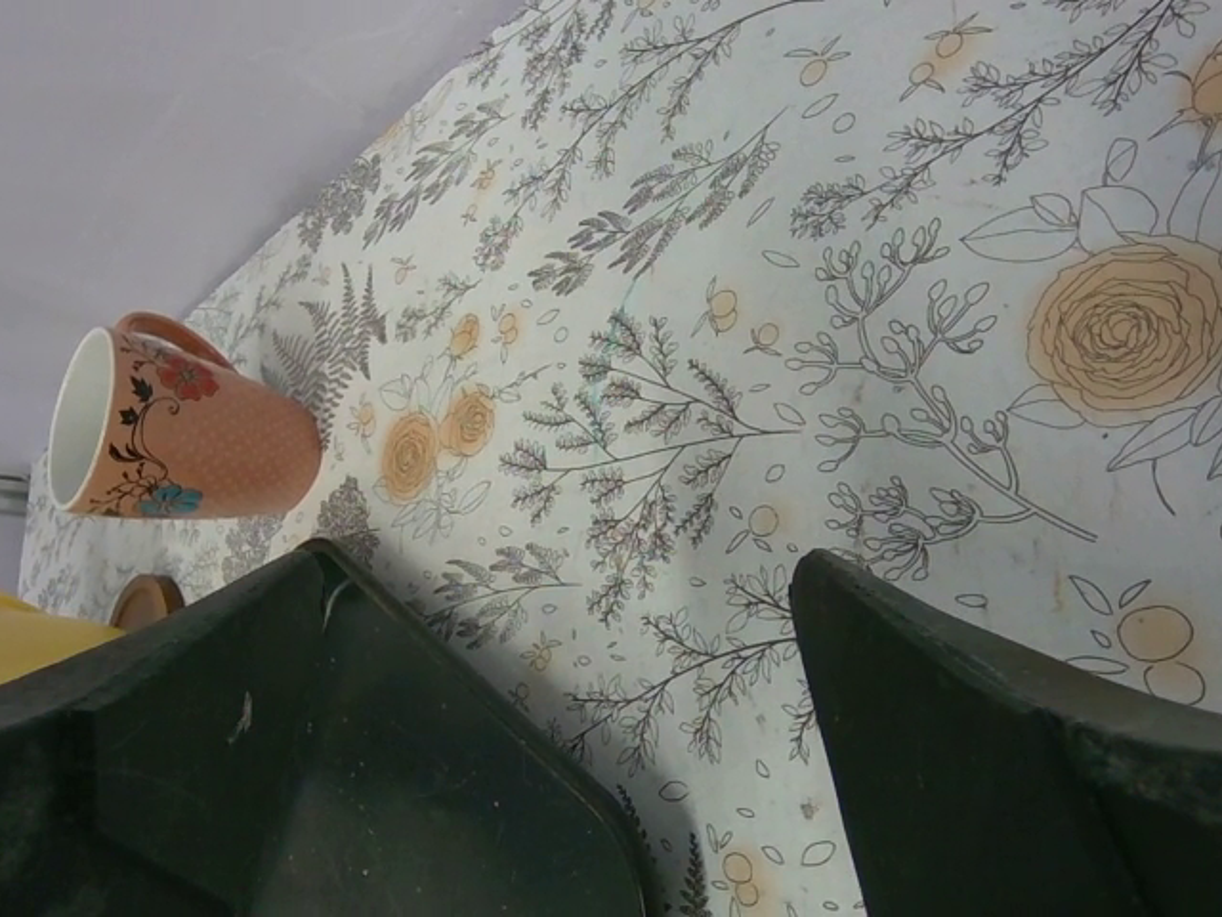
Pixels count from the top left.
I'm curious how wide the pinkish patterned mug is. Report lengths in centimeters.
11.7
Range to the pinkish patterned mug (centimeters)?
35.5
